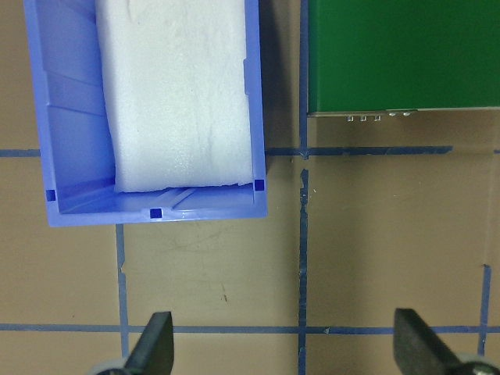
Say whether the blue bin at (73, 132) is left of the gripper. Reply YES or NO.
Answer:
YES
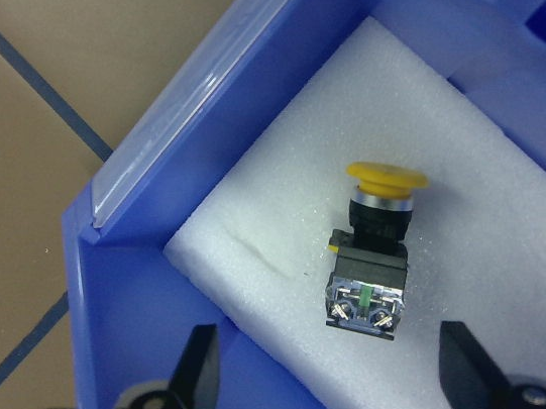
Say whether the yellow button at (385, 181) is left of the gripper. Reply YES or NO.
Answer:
NO
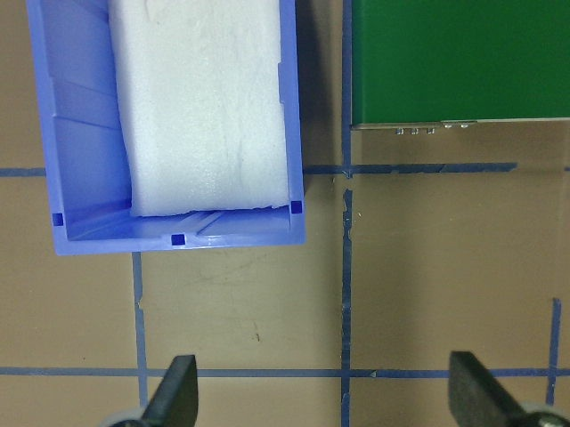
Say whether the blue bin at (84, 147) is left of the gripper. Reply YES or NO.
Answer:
YES
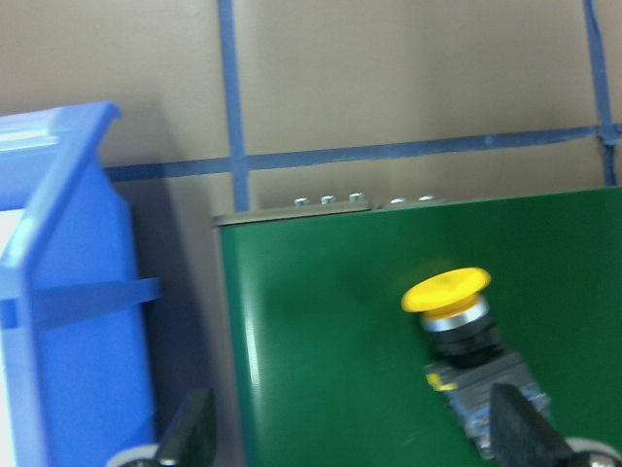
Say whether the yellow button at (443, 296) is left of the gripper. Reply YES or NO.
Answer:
NO
